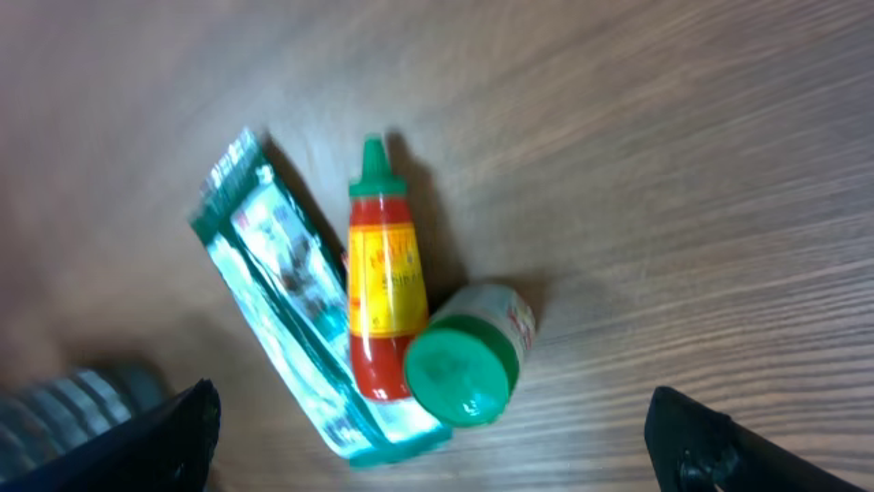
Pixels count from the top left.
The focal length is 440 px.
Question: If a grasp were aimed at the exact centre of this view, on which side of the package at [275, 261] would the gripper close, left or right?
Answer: Right.

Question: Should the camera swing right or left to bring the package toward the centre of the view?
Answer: Left.

